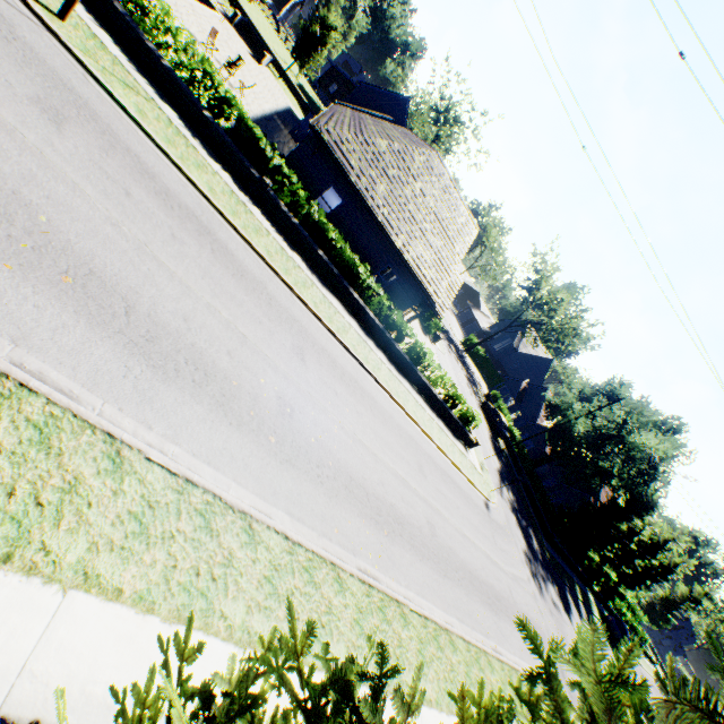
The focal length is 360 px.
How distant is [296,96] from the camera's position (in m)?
39.6

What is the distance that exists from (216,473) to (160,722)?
3.37 m

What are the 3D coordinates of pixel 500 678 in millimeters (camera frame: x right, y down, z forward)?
(4630, 10563, 12094)

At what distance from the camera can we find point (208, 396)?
25.1ft

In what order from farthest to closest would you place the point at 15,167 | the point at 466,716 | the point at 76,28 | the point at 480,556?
the point at 480,556, the point at 76,28, the point at 15,167, the point at 466,716

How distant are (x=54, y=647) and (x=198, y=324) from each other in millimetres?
6088

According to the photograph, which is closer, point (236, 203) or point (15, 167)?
point (15, 167)

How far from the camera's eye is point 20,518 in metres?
4.17

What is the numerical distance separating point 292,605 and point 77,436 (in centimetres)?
469

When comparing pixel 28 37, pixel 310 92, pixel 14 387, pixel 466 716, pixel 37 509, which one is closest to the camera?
pixel 466 716

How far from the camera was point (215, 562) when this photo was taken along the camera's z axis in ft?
19.2

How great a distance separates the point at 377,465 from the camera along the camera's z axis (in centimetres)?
1252

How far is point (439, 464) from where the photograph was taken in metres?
18.3

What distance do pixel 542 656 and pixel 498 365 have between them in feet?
222

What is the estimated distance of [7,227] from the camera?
5832 mm

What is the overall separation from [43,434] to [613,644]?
167 ft

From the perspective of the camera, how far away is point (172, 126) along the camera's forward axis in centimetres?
1212

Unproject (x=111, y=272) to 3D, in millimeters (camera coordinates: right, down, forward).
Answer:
(-4929, -1769, 7121)

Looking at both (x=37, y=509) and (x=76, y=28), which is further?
(x=76, y=28)

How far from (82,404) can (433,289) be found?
727 inches

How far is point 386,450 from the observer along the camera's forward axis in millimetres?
13742

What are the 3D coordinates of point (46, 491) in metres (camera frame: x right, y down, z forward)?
(-3.91, 1.61, 4.49)
